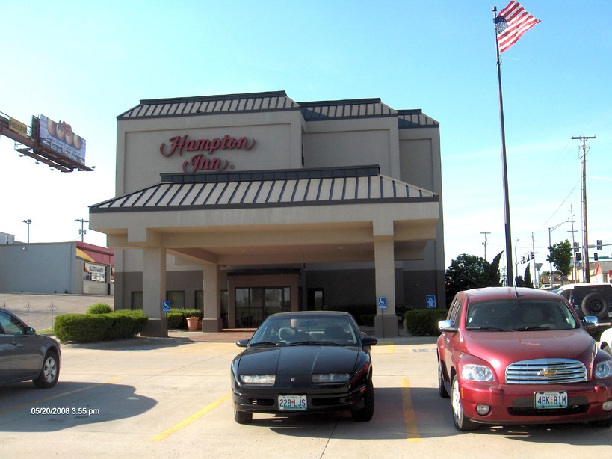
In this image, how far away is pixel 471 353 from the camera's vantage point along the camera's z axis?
7.28m

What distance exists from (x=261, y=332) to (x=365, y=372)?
6.41 feet

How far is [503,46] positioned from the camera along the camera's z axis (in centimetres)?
2388

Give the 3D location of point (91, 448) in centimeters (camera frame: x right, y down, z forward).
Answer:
(-246, 252, 698)

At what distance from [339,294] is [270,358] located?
91.0 ft

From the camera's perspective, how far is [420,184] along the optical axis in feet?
123

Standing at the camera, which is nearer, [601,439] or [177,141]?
[601,439]

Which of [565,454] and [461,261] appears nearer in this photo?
[565,454]

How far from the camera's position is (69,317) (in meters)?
20.8

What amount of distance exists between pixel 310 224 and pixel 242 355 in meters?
14.9

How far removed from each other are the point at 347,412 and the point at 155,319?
17.2 meters

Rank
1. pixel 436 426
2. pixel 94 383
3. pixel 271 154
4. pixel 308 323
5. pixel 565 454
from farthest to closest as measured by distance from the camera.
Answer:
1. pixel 271 154
2. pixel 94 383
3. pixel 308 323
4. pixel 436 426
5. pixel 565 454

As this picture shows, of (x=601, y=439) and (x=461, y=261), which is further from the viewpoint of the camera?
(x=461, y=261)

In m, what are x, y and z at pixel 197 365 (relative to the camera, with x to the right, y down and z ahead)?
(-2.67, 3.36, 14.98)

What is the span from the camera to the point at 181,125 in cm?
3516

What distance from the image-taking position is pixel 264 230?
80.8 feet

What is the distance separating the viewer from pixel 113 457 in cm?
662

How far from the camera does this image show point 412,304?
35.9 metres

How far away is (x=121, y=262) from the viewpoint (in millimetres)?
35656

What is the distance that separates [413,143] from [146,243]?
19773 mm

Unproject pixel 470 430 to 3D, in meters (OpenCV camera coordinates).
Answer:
(1.98, 2.43, 7.33)

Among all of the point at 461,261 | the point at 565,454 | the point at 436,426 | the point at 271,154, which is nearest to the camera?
the point at 565,454

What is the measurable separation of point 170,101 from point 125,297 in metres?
12.1
